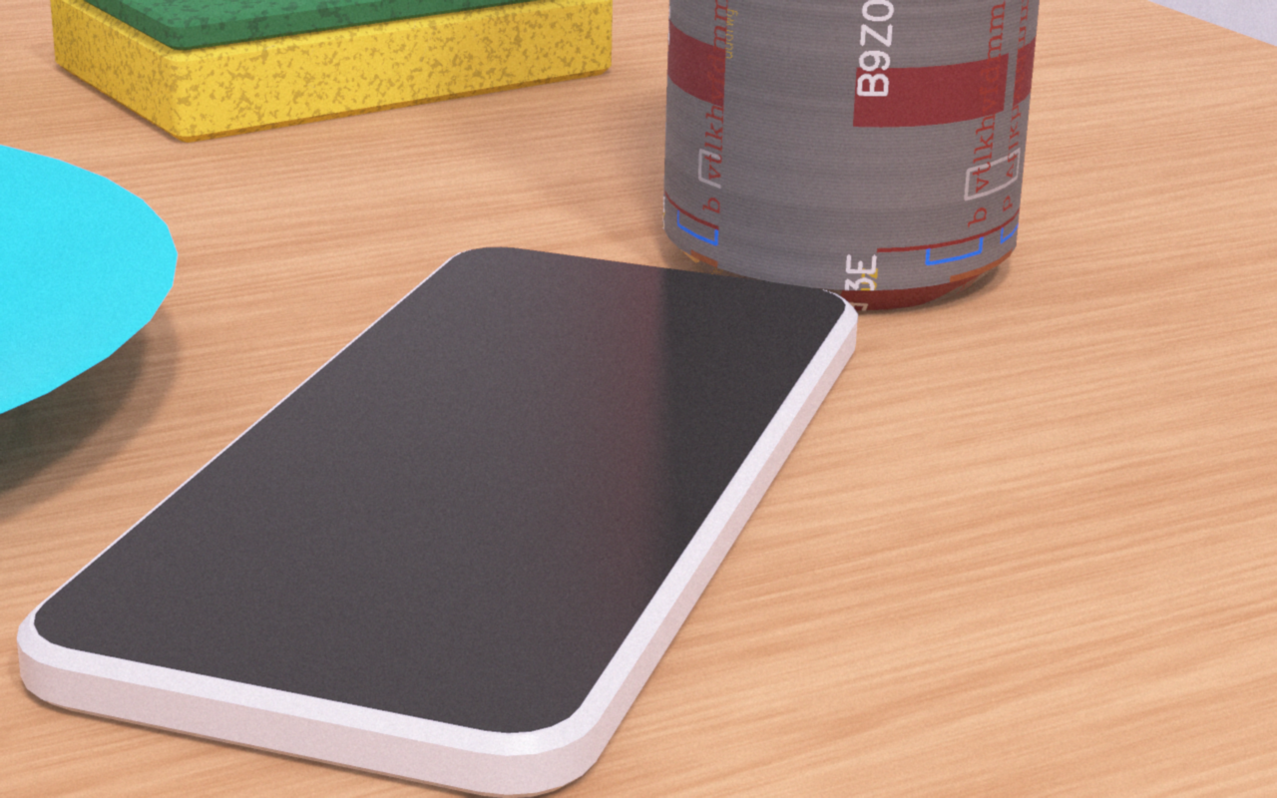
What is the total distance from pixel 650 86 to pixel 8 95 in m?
0.14

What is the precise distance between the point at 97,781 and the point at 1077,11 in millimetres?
401

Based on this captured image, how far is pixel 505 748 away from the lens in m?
0.24

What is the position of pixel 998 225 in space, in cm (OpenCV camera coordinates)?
(6.1, -3.0, 38.5)

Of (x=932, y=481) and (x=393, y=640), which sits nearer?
(x=393, y=640)

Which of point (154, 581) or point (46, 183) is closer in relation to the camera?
point (154, 581)

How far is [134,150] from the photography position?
45.7 centimetres

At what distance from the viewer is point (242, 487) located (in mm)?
298

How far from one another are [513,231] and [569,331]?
70 millimetres

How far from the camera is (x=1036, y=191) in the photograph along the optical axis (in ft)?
1.46

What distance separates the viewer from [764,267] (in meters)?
0.38

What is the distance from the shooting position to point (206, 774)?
250 mm

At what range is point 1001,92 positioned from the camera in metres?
0.37

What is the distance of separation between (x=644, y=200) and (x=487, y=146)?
0.05 meters

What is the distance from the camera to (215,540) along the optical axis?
28.4 cm

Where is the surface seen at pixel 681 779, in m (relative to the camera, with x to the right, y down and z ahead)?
(0.005, 0.043, 0.252)

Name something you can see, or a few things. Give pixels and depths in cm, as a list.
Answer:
- phone (457,525): 28.9 cm

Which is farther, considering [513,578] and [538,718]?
[513,578]
